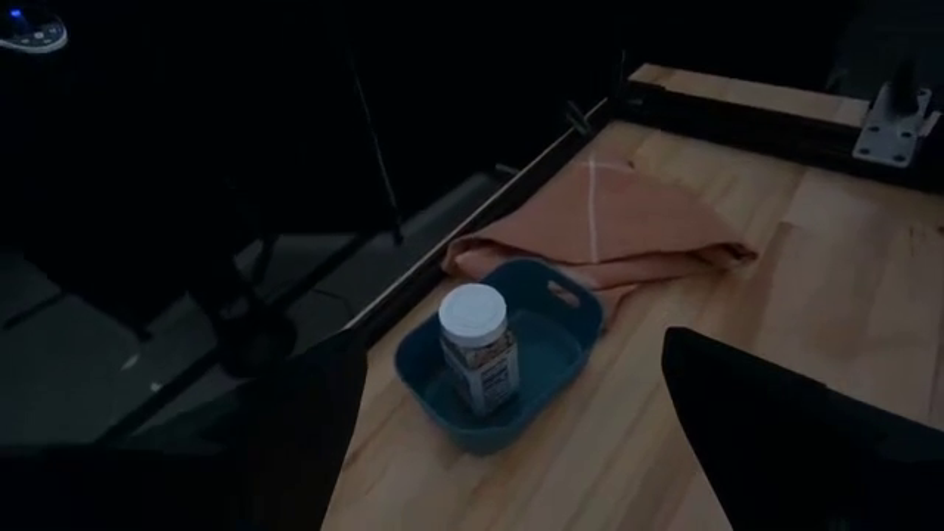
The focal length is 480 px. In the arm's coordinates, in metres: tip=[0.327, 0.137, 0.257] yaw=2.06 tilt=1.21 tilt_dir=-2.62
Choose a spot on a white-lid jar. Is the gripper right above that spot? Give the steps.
White-lid jar: at (478, 347)
Spot straight below the gripper: below the picture
Gap right in the picture ≈ -0.022 m
Gap up in the picture ≈ 0.132 m
Picture right, in the arm's axes = (cos(yaw), sin(yaw)) = (cos(2.06), sin(2.06)) = (-0.470, 0.883)
Picture up, in the arm's axes = (-sin(yaw), cos(yaw)) = (-0.883, -0.470)
Move = gap right × picture right + gap up × picture up = -0.022 × (-0.470, 0.883) + 0.132 × (-0.883, -0.470) = (-0.106, -0.081) m
New position = tip + move = (0.327, 0.137) + (-0.106, -0.081) = (0.221, 0.056) m
Length of the move = √((-0.106)² + (-0.081)²) = 0.133 m
Lined up (within 0.02 m)? 0.133 ≥ 0.02, so no
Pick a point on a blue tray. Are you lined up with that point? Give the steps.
Blue tray: at (565, 319)
Spot straight below the gripper: below the picture
Gap right in the picture ≈ 0.048 m
Gap up in the picture ≈ 0.214 m
Picture right, in the arm's axes = (cos(yaw), sin(yaw)) = (cos(2.06), sin(2.06)) = (-0.470, 0.883)
Picture up, in the arm's axes = (-sin(yaw), cos(yaw)) = (-0.883, -0.470)
Move = gap right × picture right + gap up × picture up = 0.048 × (-0.470, 0.883) + 0.214 × (-0.883, -0.470) = (-0.212, -0.058) m
New position = tip + move = (0.327, 0.137) + (-0.212, -0.058) = (0.115, 0.079) m
Length of the move = √((-0.212)² + (-0.058)²) = 0.220 m
Lined up (within 0.02 m)? 0.220 ≥ 0.02, so no
